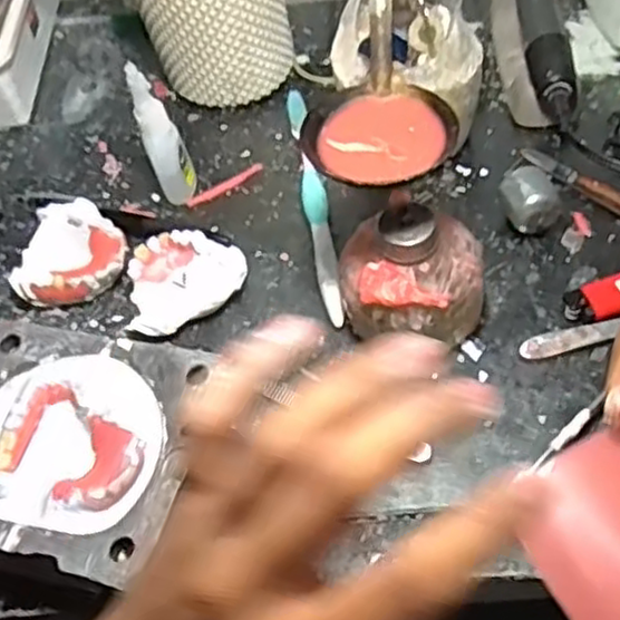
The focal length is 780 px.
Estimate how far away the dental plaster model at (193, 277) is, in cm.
44.1
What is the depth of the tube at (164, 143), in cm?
45.9
